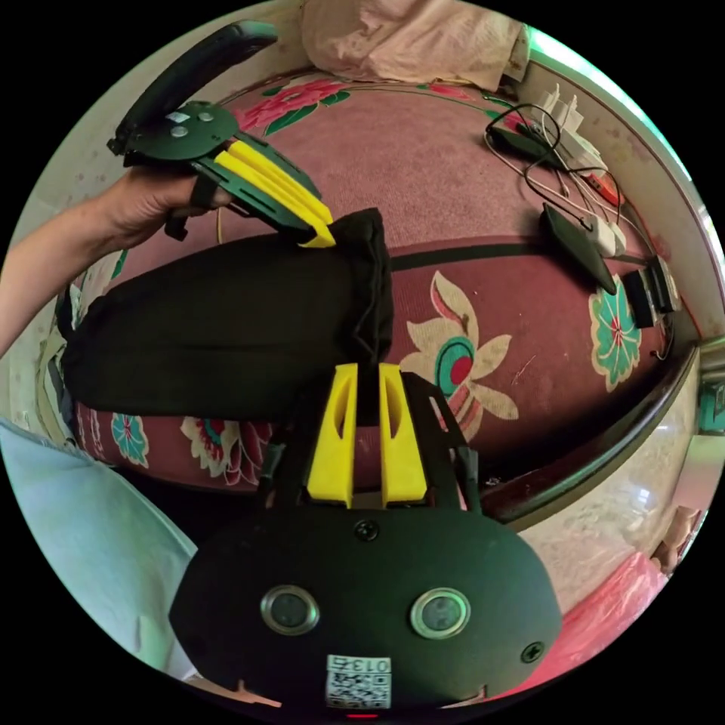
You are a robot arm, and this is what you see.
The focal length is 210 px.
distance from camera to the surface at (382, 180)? ~20.8 cm.
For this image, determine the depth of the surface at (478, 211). ~19.3 cm.
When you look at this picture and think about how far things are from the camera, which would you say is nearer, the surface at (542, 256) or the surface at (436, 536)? The surface at (436, 536).
